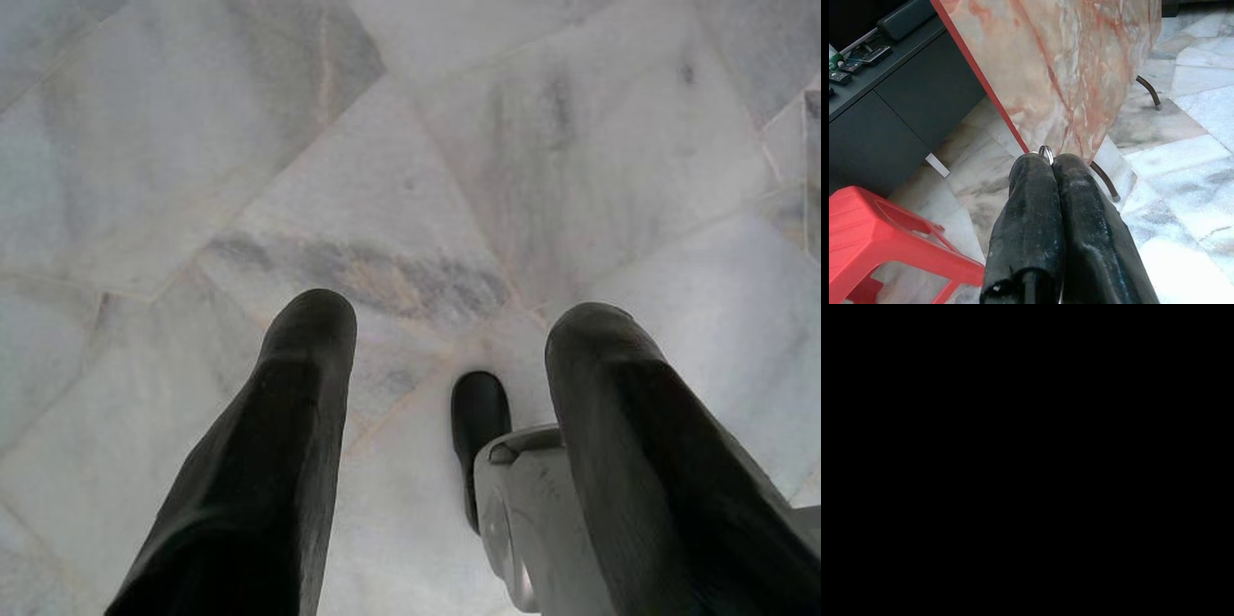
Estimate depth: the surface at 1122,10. 68.5 centimeters.
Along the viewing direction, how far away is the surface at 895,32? 95.9 centimeters.
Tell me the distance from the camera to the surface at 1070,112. 57.4 centimeters.
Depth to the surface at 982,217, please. 101.8 centimeters.
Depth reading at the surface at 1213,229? 71.9 centimeters.
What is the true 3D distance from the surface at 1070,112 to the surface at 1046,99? 9.9 centimeters.
